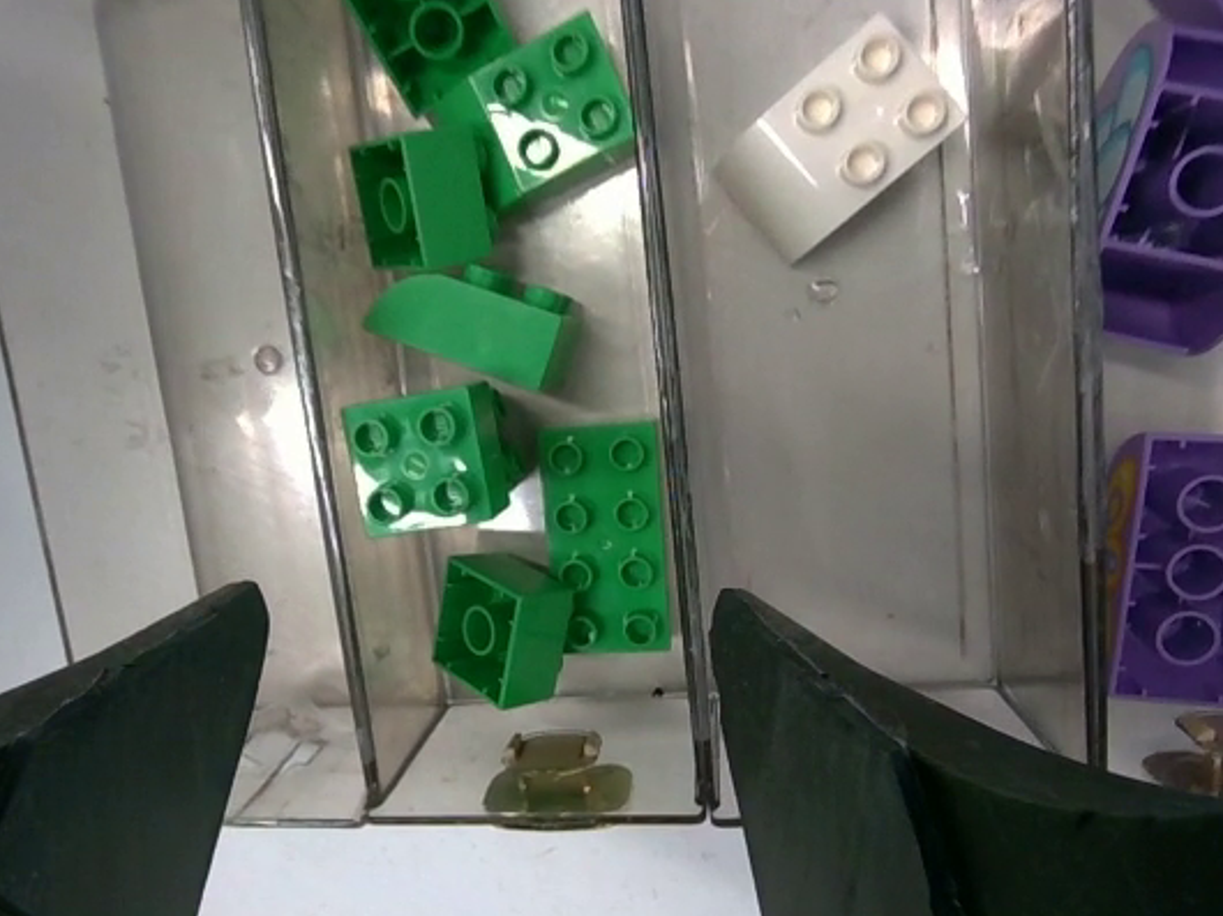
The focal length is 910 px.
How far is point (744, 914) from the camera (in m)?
0.270
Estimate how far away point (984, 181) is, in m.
0.217
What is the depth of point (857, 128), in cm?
20.4
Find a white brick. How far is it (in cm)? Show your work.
Pixel: (834, 134)
Edges: (792, 88), (882, 190)
Span in pixels = √((882 − 792)² + (190 − 88)²) = 136 px
Actual span ≈ 3.1 cm
Depth = focal length × actual span ÷ span in pixels = 910 × 3.1 ÷ 136 = 20.7 cm
